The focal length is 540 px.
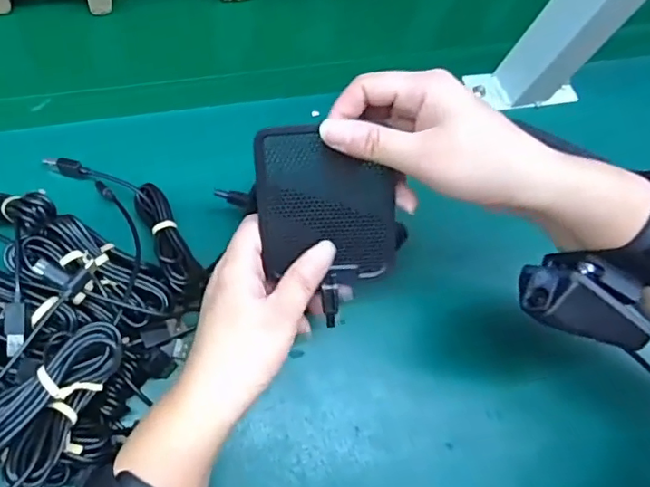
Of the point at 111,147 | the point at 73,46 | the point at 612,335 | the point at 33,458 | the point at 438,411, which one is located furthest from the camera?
the point at 73,46

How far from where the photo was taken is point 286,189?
323mm

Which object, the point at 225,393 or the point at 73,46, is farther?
the point at 73,46

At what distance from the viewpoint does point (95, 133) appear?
44.9 cm

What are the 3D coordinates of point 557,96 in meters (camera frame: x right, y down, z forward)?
(0.213, -0.142, 0.546)

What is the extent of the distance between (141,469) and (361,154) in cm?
19.5

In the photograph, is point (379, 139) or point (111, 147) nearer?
point (379, 139)

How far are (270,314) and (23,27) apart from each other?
0.39 m

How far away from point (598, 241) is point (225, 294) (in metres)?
0.19

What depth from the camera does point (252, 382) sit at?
29.0 centimetres

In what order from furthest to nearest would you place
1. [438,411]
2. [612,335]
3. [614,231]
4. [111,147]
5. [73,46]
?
1. [73,46]
2. [111,147]
3. [438,411]
4. [612,335]
5. [614,231]

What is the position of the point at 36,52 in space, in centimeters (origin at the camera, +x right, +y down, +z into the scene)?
(-29.1, -19.3, 48.6)

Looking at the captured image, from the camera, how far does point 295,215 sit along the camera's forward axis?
0.33 metres

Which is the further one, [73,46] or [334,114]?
[73,46]

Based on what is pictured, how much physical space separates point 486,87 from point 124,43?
35.9cm

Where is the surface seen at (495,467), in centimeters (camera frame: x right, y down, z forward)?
(10.2, 13.8, 39.5)

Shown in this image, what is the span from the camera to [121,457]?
0.28 m

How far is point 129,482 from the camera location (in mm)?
265

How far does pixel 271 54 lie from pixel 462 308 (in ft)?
1.10

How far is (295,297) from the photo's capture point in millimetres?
313

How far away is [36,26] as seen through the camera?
0.46 meters

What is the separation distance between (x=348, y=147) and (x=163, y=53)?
0.34 metres

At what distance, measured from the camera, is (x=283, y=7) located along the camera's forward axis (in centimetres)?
54.3
